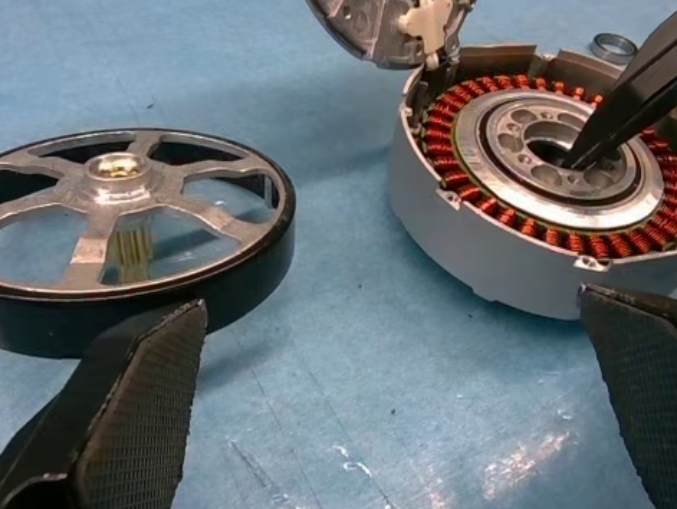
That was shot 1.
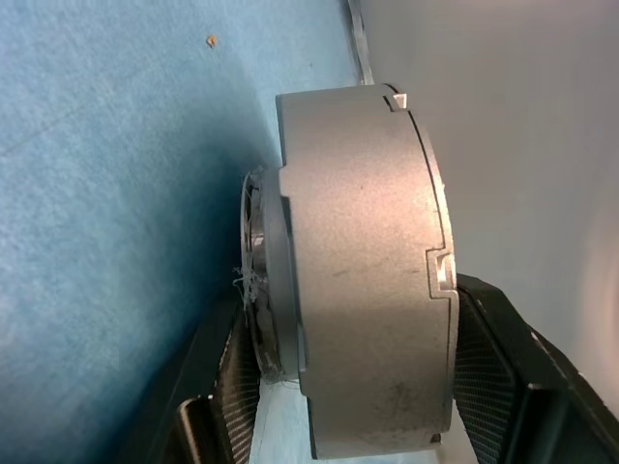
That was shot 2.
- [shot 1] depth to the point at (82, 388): 7.0 centimeters
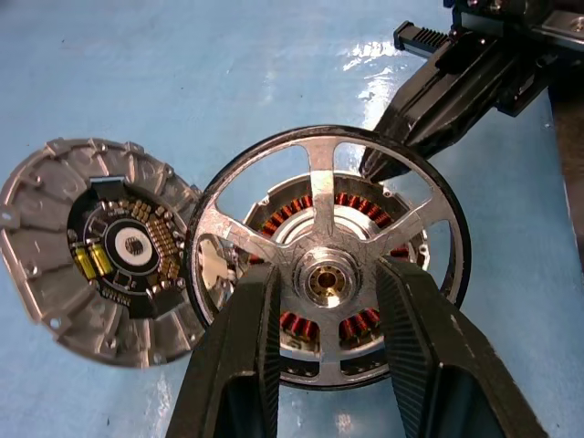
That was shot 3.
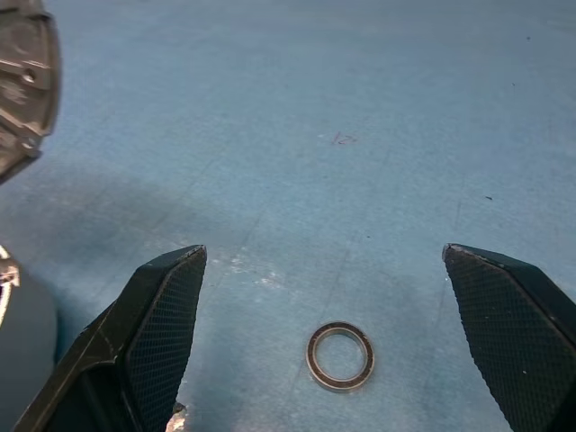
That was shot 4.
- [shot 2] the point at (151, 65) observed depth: 9.3 centimeters
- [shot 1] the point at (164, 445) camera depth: 8.4 centimeters
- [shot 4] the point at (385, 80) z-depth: 24.5 centimeters
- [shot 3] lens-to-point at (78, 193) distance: 12.1 centimeters
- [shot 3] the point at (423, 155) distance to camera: 14.2 centimeters
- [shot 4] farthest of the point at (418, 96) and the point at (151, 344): The point at (418, 96)
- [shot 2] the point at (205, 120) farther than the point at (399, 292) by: 4.3 centimeters
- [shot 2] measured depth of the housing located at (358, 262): 6.9 centimeters
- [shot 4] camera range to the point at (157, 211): 16.7 centimeters
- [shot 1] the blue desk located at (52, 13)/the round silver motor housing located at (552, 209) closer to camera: The round silver motor housing
